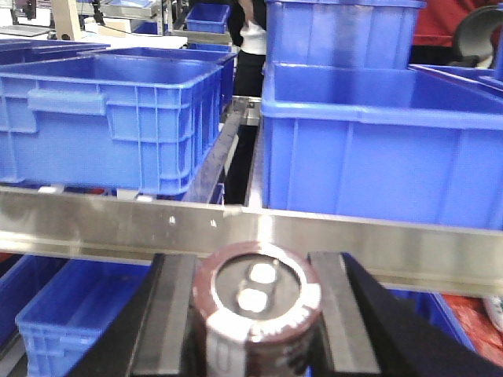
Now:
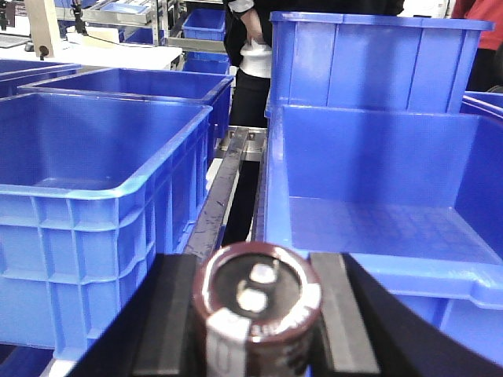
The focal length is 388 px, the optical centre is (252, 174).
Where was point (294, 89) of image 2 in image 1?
[283, 54]
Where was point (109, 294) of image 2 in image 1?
[173, 152]
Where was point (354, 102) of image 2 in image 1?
[327, 63]
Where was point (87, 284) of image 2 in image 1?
[162, 143]
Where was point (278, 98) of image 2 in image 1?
[271, 61]
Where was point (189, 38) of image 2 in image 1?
[192, 31]
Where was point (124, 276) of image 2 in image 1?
[182, 140]
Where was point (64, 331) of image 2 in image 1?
[145, 176]
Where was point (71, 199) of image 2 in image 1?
[157, 88]
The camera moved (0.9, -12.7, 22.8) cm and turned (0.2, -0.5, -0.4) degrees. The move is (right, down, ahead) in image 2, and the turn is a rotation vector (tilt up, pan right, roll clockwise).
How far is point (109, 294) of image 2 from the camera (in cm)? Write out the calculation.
Match in image 1: (173, 152)
Lens distortion: small
Corrected for the turn = (173, 152) rotated by (-0.2, 0.5, 0.4) degrees = (177, 153)
Parallax in y = 153 - 294 = -141 px
Pixels from centre = 153 - 174 = -21 px
Depth = (focal length × move down - pixels from centre × move ahead) / parallax = (388 × (-12.7) - (-21) × 22.8) / (-141) = (-4927.6 - (-478.8)) / (-141) = -4448.8 / (-141) = 31.6 cm
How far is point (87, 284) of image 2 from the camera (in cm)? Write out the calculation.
Match in image 1: (162, 143)
Lens distortion: small
Corrected for the turn = (162, 143) rotated by (-0.2, 0.5, 0.4) degrees = (166, 144)
Parallax in y = 144 - 284 = -140 px
Pixels from centre = 144 - 174 = -30 px
Depth = (focal length × move down - pixels from centre × move ahead) / parallax = (388 × (-12.7) - (-30) × 22.8) / (-140) = (-4927.6 - (-684)) / (-140) = -4243.6 / (-140) = 30.3 cm
